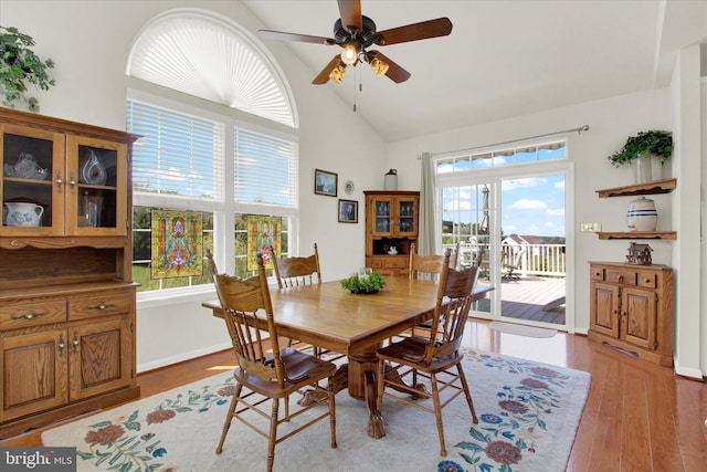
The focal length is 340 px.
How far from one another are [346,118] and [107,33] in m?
2.96

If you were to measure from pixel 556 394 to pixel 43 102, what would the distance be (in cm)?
440

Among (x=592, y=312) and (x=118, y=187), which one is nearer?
(x=118, y=187)

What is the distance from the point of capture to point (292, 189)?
4367 millimetres

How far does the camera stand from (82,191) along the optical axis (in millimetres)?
2434

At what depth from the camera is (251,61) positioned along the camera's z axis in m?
3.96

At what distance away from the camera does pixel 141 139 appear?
309cm

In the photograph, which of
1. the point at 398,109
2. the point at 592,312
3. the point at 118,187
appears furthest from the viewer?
the point at 398,109

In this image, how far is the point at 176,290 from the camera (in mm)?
3365

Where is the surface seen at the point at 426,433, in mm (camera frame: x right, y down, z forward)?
(445, 1199, 2070)

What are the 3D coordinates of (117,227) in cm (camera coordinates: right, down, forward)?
(-176, -7, 254)

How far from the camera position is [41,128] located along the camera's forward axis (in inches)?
87.3

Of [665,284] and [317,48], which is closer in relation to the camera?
[665,284]

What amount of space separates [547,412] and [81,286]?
10.9 ft

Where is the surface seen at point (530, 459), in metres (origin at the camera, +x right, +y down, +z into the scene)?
(0.96, 1.20, 1.84)

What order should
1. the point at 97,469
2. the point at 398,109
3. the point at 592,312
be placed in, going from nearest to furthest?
1. the point at 97,469
2. the point at 592,312
3. the point at 398,109

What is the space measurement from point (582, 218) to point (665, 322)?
1428mm

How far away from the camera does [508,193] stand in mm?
5062

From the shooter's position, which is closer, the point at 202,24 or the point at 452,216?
the point at 202,24

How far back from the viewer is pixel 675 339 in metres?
3.18

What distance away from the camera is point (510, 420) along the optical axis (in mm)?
2223

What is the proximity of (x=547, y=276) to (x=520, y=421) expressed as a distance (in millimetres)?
5035

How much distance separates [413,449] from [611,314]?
2.99 meters
